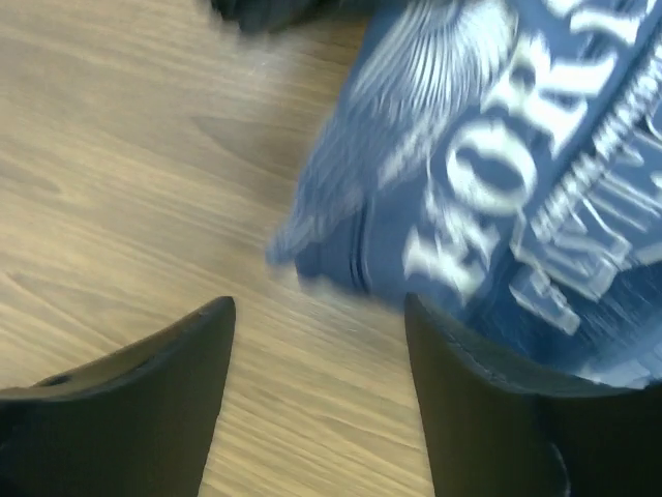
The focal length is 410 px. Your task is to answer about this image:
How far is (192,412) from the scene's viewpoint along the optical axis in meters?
0.105

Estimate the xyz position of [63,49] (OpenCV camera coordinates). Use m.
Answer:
(-0.156, -0.117, 0.234)

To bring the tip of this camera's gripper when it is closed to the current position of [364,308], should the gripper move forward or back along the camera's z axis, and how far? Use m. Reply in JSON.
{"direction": "forward", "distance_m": 0.067}

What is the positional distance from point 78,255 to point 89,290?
24 millimetres

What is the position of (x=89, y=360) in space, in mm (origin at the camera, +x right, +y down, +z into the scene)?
(-165, 74, 275)

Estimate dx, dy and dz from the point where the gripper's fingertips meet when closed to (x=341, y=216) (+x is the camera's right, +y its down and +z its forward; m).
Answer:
(0.009, -0.034, 0.024)

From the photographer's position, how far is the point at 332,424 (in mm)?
234

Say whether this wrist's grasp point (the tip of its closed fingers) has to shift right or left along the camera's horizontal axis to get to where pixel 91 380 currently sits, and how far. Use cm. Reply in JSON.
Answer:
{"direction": "left", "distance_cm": 3.9}

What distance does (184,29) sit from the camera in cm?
21.3

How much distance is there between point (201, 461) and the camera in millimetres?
111

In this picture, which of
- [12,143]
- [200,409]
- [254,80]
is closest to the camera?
[200,409]

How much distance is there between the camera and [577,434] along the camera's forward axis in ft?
0.159

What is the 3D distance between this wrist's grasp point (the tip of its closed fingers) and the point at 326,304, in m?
0.073

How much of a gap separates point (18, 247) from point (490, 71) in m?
0.304

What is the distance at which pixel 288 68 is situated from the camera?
0.202 meters

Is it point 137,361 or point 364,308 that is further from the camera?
point 364,308

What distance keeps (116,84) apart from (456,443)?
0.247 metres

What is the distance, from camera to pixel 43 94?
24.4 cm

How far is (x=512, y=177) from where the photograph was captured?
15.5 cm

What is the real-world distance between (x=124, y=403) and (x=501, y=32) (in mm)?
164

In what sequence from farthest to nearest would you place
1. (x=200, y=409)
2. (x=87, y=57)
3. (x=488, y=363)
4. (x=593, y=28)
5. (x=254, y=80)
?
(x=87, y=57) → (x=254, y=80) → (x=593, y=28) → (x=200, y=409) → (x=488, y=363)

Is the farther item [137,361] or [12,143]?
[12,143]

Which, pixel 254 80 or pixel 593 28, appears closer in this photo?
pixel 593 28

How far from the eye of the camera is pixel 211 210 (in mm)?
229

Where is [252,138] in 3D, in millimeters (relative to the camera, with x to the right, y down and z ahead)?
(-42, -59, 214)

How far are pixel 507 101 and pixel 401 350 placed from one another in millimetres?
128
